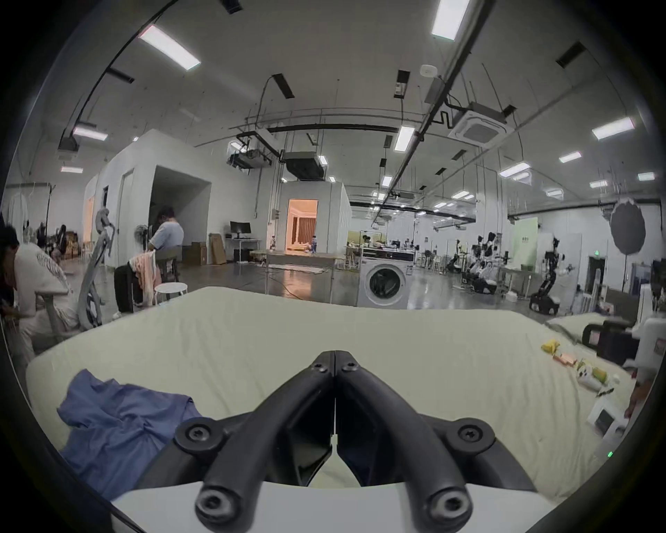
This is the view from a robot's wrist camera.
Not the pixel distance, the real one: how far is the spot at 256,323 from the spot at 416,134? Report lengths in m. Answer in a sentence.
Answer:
In the real scene, the spot at 256,323 and the spot at 416,134 are separated by 5.061 m, point to point.
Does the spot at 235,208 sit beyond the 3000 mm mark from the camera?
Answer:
yes
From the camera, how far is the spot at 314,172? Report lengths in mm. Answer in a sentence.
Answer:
The spot at 314,172 lies at roughly 6030 mm from the camera.
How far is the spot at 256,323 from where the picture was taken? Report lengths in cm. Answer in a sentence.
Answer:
From the viewpoint of this photo, the spot at 256,323 is 66.2 cm away.
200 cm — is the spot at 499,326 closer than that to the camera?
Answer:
yes
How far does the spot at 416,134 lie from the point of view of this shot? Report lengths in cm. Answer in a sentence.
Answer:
The estimated depth of the spot at 416,134 from the camera is 372.5 cm.
